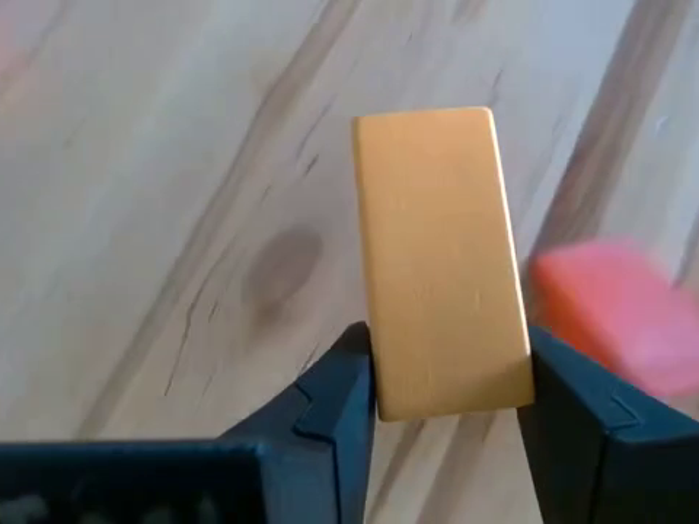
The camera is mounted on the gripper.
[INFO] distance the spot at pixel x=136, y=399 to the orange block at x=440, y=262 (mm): 99
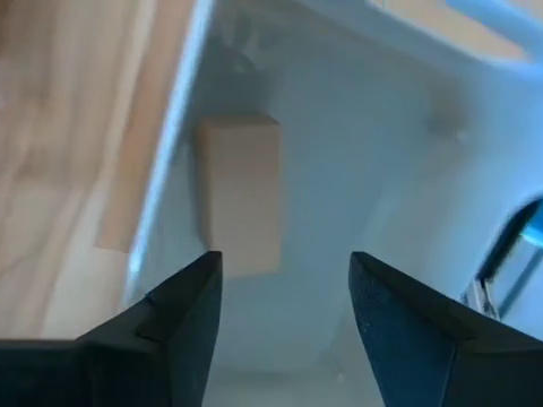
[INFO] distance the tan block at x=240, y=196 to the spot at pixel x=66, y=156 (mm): 73
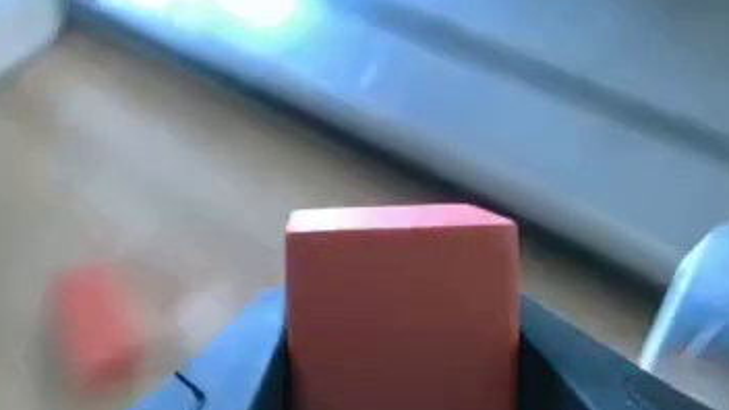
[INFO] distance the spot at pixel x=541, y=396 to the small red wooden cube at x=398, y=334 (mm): 18
